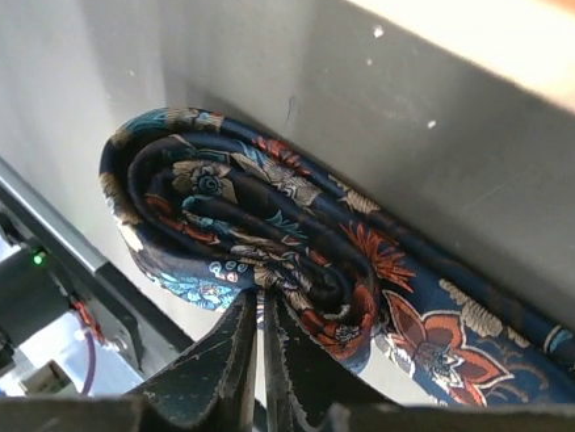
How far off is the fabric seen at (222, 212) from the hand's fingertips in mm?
approximately 27 millimetres
